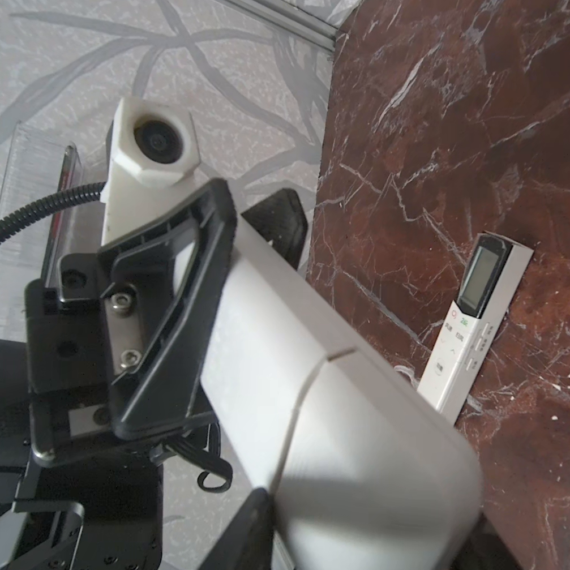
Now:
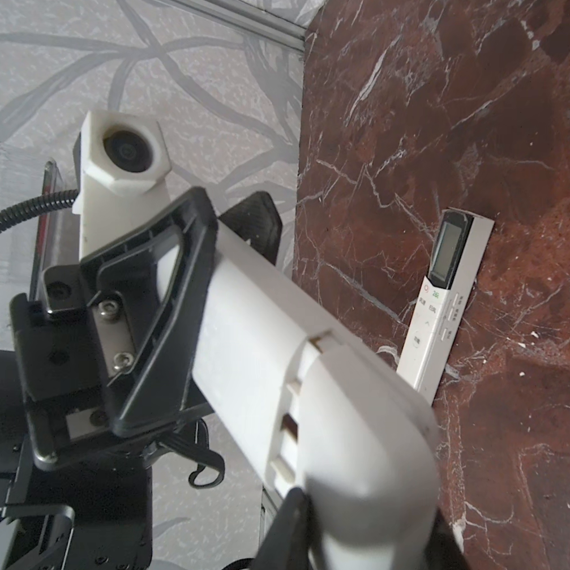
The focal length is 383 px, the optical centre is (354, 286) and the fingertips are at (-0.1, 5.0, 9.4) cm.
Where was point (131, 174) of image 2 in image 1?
[159, 164]
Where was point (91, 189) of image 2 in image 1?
[118, 178]
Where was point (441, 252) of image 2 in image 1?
[473, 277]
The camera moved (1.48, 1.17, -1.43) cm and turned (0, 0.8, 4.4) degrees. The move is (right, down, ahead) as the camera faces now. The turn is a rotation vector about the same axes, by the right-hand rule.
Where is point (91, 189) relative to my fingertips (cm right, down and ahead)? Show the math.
Same point in image 1: (118, 178)
Lens distortion: small
With the camera's turn undone = (118, 178) rotated by (0, -0.8, -4.4) degrees = (103, 196)
Parallax in x = 103 - 91 = 12 px
Pixels from centre = 103 - 354 = -251 px
Depth = (focal length × move right - pixels from centre × move ahead) / parallax = (383 × 1.48 - (-251) × (-1.43)) / 12 = (566.84 - 358.93) / 12 = 207.91 / 12 = 17.3 cm
Right of the camera ≈ -11.9 cm
Down from the camera ≈ -4.1 cm
Offset = (right, down, depth) - fingertips = (-11.9, -4.1, 17.3) - (-0.1, 5.0, 9.4) = (-11.8, -9.1, 7.9) cm
Between the fingers? no
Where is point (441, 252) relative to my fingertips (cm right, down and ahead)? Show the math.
Same point in image 1: (473, 277)
Lens distortion: small
With the camera's turn undone = (473, 277) rotated by (0, -0.8, -4.4) degrees = (466, 268)
Parallax in x = 466 - 441 = 25 px
Pixels from centre = 466 - 354 = 112 px
Depth = (focal length × move right - pixels from centre × move ahead) / parallax = (383 × 1.48 - 112 × (-1.43)) / 25 = (566.84 - (-160.16)) / 25 = 727 / 25 = 29.1 cm
Right of the camera = (x - centre x) × depth / focal length = (441 - 354) × 29.1 / 383 = 6.6 cm
Down from the camera = (y - centre y) × depth / focal length = (252 - 286) × 29.1 / 383 = -2.6 cm
Offset = (right, down, depth) - fingertips = (6.6, -2.6, 29.1) - (-0.1, 5.0, 9.4) = (6.7, -7.6, 19.7) cm
Between the fingers? no
